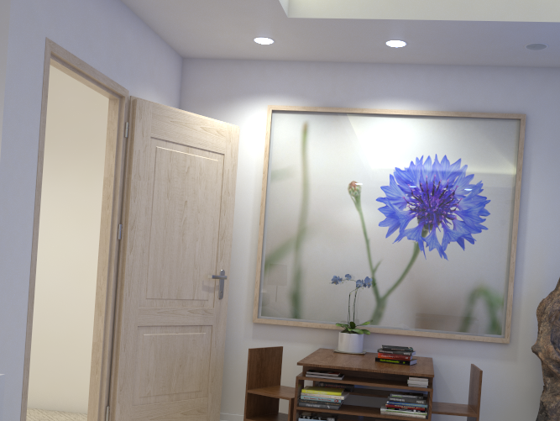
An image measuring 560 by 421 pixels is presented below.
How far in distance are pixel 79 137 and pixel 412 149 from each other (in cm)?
232

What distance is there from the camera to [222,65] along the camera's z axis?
17.0 ft

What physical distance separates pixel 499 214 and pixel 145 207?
2213 millimetres

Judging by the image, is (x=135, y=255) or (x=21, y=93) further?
(x=135, y=255)

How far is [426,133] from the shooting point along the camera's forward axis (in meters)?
4.87

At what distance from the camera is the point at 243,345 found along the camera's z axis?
16.4 feet

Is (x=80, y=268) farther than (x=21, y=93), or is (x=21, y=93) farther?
(x=80, y=268)

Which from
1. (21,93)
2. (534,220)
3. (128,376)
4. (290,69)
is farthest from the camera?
(290,69)

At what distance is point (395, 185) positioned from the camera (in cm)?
488

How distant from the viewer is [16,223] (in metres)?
3.24

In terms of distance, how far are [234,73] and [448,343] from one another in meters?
2.31

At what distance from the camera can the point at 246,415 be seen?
14.5 feet

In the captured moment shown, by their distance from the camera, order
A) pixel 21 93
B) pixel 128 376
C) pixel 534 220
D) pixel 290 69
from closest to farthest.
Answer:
pixel 21 93 → pixel 128 376 → pixel 534 220 → pixel 290 69

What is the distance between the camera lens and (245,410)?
4.42 metres

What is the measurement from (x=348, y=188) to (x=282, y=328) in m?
1.03

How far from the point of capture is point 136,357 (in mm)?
4320

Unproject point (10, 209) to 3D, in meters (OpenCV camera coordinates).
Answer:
(-1.14, 0.00, 3.19)

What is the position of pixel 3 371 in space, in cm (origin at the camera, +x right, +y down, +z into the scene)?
(-118, 68, 317)

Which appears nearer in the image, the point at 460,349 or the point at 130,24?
the point at 130,24

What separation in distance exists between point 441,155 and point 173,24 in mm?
1850

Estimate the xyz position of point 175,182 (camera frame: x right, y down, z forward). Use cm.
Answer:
(-63, -16, 456)

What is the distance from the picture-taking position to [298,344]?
491cm

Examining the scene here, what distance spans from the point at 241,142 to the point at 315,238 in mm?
828
